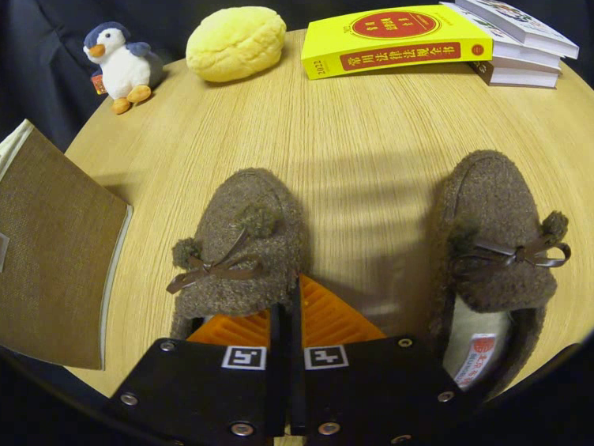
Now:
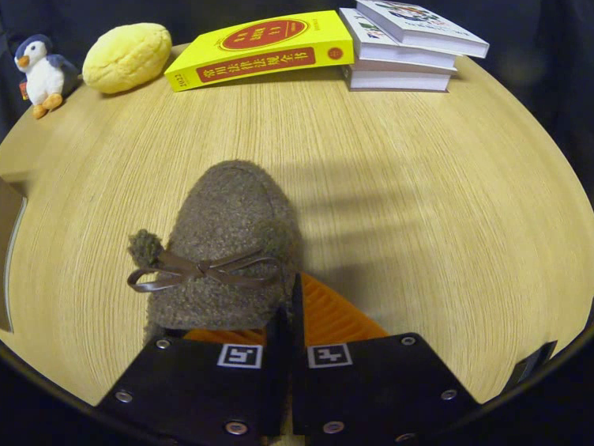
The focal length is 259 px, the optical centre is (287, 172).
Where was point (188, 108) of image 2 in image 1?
[338, 97]
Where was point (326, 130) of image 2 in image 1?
[489, 123]
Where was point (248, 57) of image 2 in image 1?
[398, 47]
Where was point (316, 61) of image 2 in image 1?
[461, 55]
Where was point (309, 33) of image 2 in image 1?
[446, 28]
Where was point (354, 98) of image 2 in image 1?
[495, 92]
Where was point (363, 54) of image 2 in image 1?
[495, 52]
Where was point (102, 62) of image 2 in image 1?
[216, 46]
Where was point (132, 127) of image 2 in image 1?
[274, 117]
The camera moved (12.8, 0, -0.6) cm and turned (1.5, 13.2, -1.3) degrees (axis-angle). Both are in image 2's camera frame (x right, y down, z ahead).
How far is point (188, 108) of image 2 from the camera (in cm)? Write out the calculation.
Match in image 1: (338, 97)
Lens distortion: too large to triangulate
Estimated depth ~ 32.2 cm
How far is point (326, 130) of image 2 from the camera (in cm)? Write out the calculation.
Match in image 1: (489, 123)
Lens distortion: too large to triangulate
Estimated depth ~ 27.3 cm
